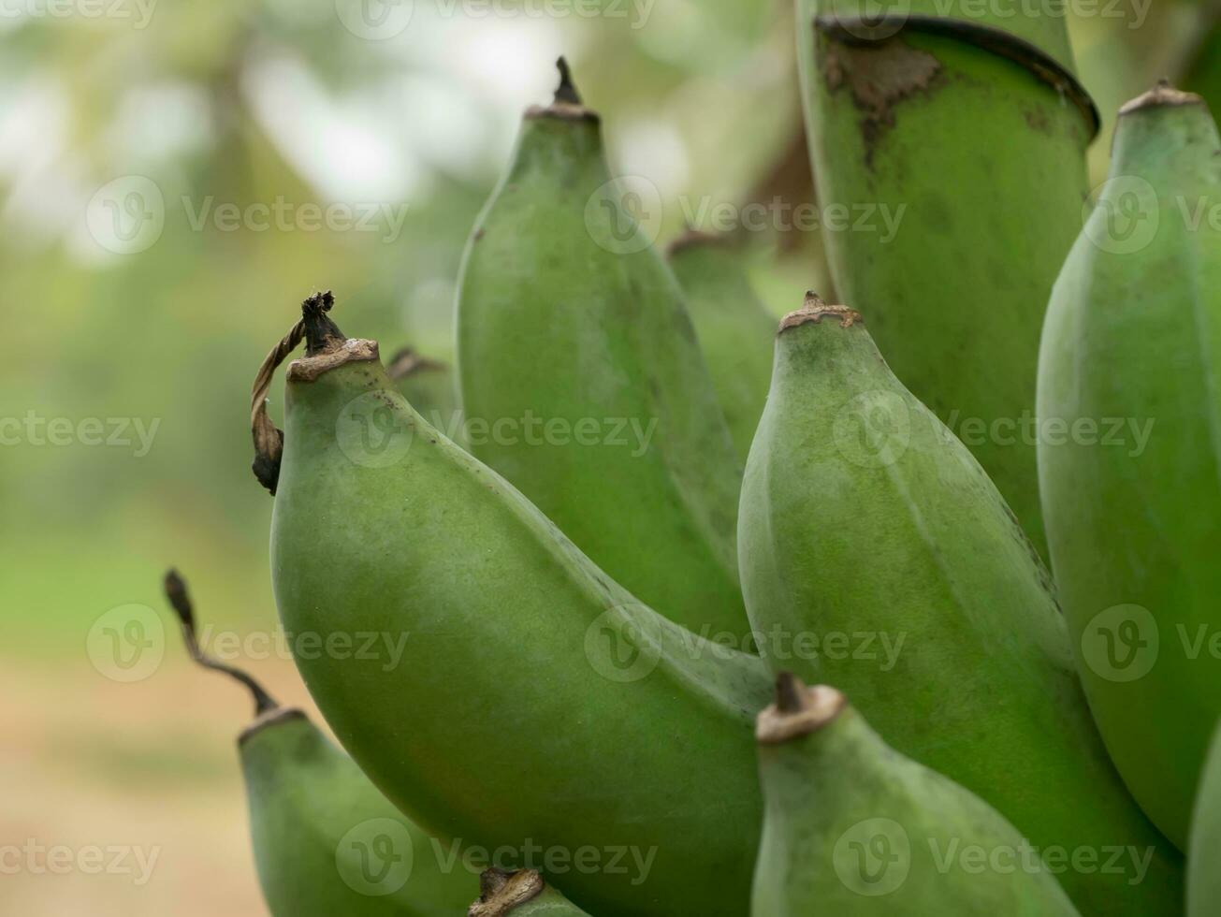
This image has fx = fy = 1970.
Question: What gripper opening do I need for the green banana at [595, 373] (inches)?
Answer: Approx. 1.5 in

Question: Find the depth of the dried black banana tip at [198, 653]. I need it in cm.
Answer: Approx. 31.7 cm

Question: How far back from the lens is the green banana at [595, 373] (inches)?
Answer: Approx. 12.3 in

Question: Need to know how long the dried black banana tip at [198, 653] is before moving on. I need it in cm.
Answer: Approx. 2.6 cm

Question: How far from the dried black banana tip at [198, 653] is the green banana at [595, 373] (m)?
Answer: Approx. 0.078 m

